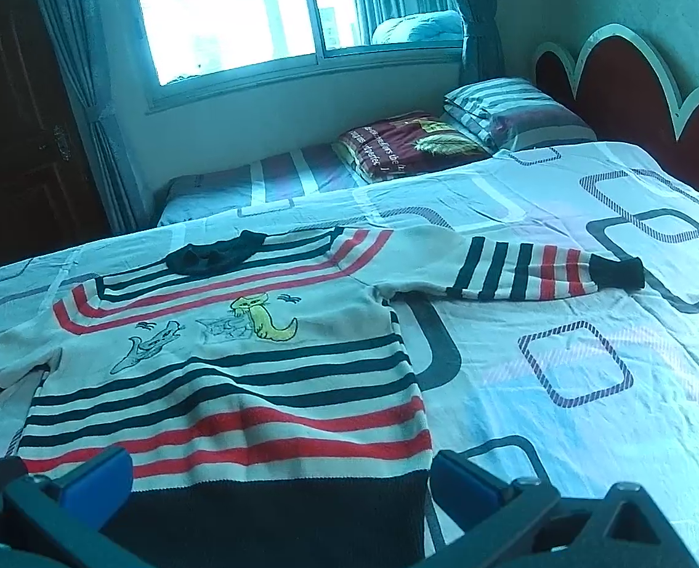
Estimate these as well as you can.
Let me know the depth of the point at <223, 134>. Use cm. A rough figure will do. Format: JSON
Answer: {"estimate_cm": 208}
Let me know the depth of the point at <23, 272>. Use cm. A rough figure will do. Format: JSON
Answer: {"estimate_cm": 76}
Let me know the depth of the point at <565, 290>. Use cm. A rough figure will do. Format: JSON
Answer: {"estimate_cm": 51}
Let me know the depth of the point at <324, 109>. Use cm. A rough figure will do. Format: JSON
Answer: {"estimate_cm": 214}
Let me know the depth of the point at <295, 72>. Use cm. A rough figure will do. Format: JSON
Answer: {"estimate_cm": 205}
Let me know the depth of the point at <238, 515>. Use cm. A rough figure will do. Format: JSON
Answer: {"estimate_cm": 31}
